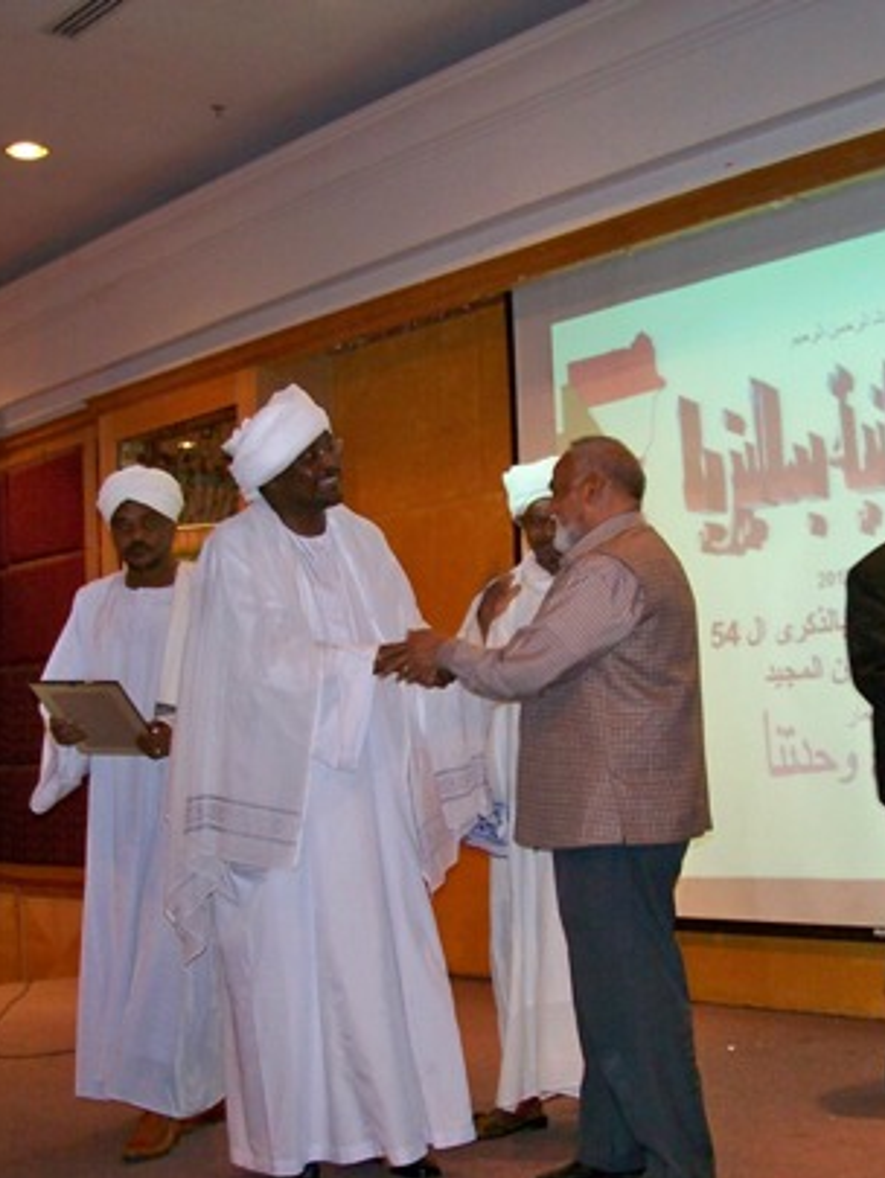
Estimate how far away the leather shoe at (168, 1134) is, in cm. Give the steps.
Edges: (126, 1139), (222, 1120)
Physical size across the line of sight: about 25.9 cm
Apparent size = sqrt((222 - 126)^2 + (1139 - 1120)^2) = 98 px
Focal length: about 1770 px
Depth = focal length * physical size / apparent size = 1770 * 25.9 / 98 = 467.8 cm
